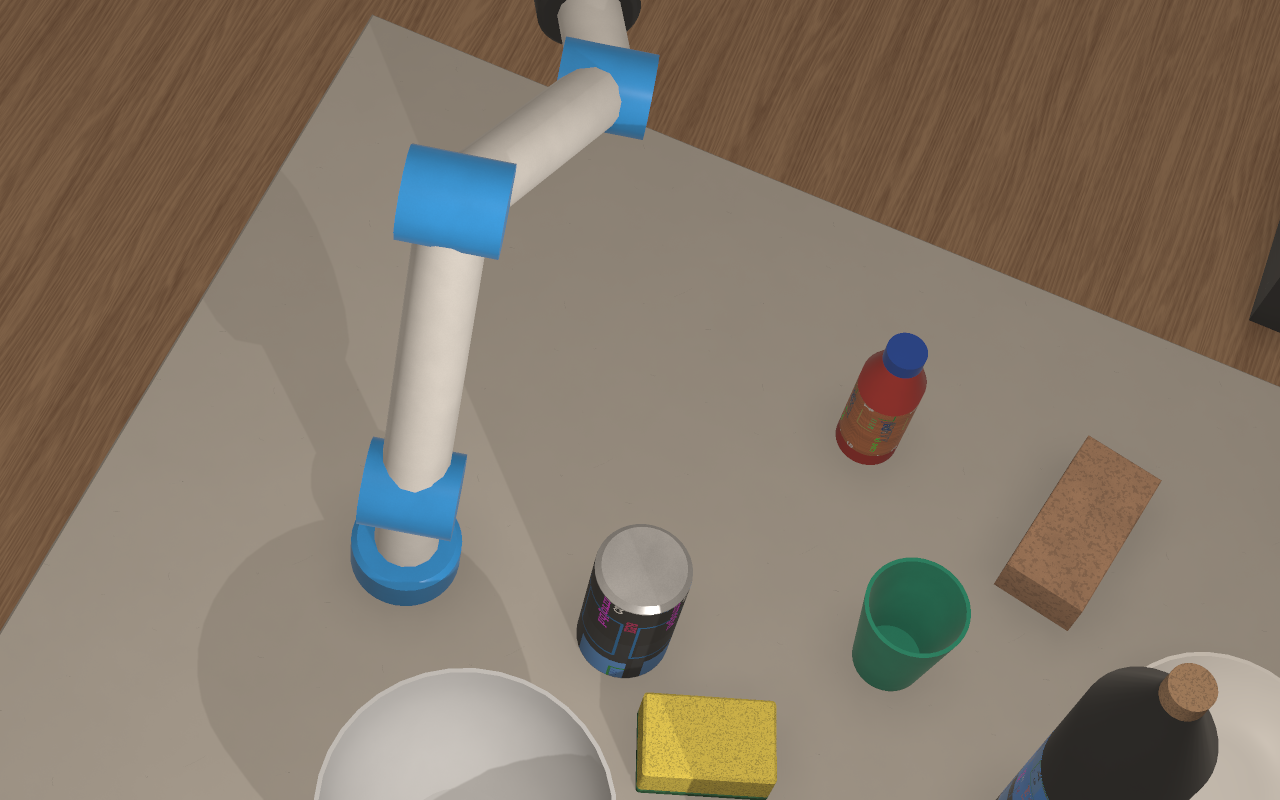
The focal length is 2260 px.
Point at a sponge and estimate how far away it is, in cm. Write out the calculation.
Position in the image: (706, 746)
Edges: (636, 742), (776, 750)
Size in pixels = √((776 - 636)² + (750 - 742)²) = 140 px
Actual size ≈ 9.6 cm
Distance = focal length × actual size / size in pixels = 2260 × 9.6 / 140 = 155.0 cm
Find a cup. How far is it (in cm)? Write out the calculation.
Position in the image: (909, 621)
Edges: (897, 690), (929, 560)
Size in pixels = √((929 - 897)² + (690 - 560)²) = 134 px
Actual size ≈ 9.8 cm
Distance = focal length × actual size / size in pixels = 2260 × 9.8 / 134 = 165.3 cm
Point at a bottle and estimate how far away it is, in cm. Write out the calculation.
Position in the image: (883, 400)
Edges: (855, 383), (914, 412)
Size in pixels = √((914 - 855)² + (412 - 383)²) = 66 px
Actual size ≈ 4.7 cm
Distance = focal length × actual size / size in pixels = 2260 × 4.7 / 66 = 160.9 cm
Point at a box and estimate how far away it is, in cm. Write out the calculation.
Position in the image: (1078, 533)
Edges: (1031, 607), (1125, 459)
Size in pixels = √((1125 - 1031)² + (607 - 459)²) = 175 px
Actual size ≈ 13.6 cm
Distance = focal length × actual size / size in pixels = 2260 × 13.6 / 175 = 175.6 cm
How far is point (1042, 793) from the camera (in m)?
1.43
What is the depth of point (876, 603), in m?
1.59
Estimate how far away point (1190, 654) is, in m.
1.62
